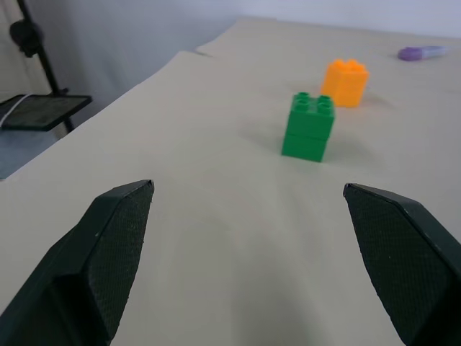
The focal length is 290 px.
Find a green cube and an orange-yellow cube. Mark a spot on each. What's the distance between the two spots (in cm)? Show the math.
Green cube: at (311, 119), depth: about 20.2 cm
Orange-yellow cube: at (344, 83), depth: about 28.5 cm
Difference in the image plane: about 7.8 cm
Depth difference = 28.5 - 20.2 = 8.3 cm
Straight-line distance = sqrt(difference in the image plane^2 + depth difference^2) = sqrt(7.8^2 + 8.3^2) = 11.4 cm
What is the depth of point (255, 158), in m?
0.210
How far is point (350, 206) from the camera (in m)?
0.101
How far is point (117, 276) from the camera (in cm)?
7.1
